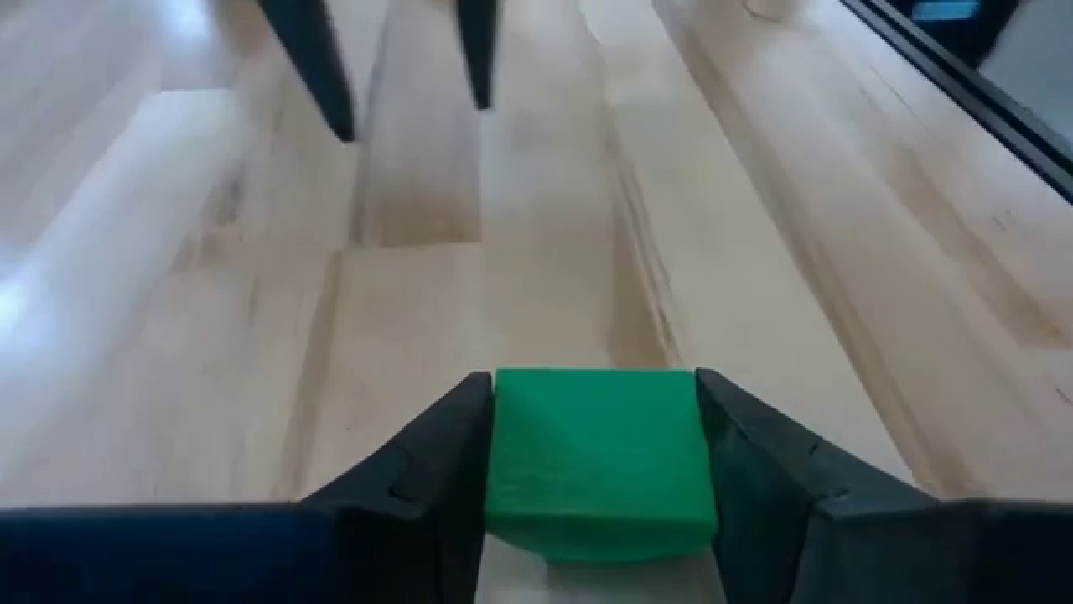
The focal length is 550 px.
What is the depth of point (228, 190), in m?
0.173
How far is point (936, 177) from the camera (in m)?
0.176
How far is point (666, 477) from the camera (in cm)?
8.8
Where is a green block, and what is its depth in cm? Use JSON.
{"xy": [601, 497], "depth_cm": 8.6}
